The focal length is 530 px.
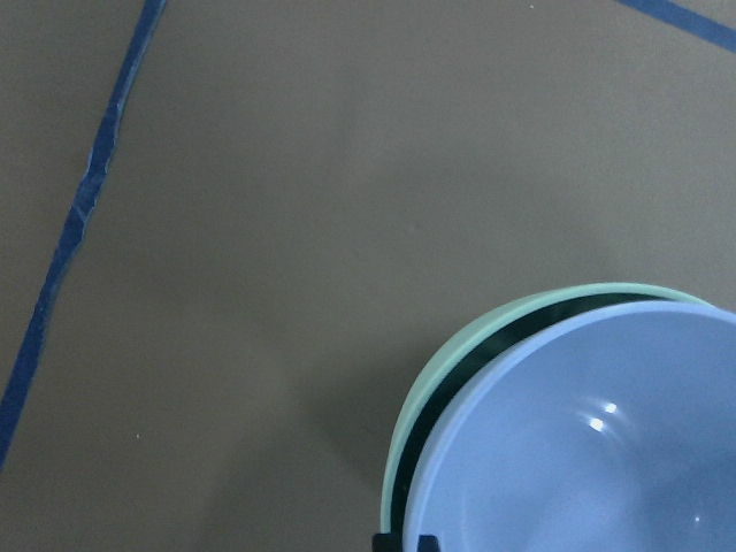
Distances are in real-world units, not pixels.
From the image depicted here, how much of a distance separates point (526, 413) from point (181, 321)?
5.82 inches

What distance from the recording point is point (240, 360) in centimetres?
23.5

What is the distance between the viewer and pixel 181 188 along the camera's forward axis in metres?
0.232

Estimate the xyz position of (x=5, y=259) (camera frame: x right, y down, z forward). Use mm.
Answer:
(-155, -8, 228)

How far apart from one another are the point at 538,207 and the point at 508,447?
108 millimetres

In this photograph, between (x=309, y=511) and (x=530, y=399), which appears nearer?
(x=530, y=399)

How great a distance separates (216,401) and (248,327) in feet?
0.118

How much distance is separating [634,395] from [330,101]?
170mm

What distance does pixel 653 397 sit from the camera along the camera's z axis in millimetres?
191

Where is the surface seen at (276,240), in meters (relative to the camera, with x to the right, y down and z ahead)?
(-0.040, -0.016, 0.235)

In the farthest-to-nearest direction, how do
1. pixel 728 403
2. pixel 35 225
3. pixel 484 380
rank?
1. pixel 35 225
2. pixel 728 403
3. pixel 484 380

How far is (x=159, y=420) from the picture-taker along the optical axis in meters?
0.234

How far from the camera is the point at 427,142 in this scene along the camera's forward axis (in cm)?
23.8

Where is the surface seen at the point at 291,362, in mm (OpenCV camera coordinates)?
(-34, 38, 237)

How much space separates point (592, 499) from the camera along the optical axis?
0.200 metres

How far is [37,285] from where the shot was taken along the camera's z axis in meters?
0.229

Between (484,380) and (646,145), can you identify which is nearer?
(484,380)

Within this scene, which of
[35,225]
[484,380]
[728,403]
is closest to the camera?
[484,380]

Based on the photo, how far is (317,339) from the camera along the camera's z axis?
23.7 centimetres

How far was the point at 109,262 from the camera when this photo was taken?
0.231m

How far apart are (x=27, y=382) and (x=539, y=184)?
0.241 m

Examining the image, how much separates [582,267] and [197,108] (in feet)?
0.609
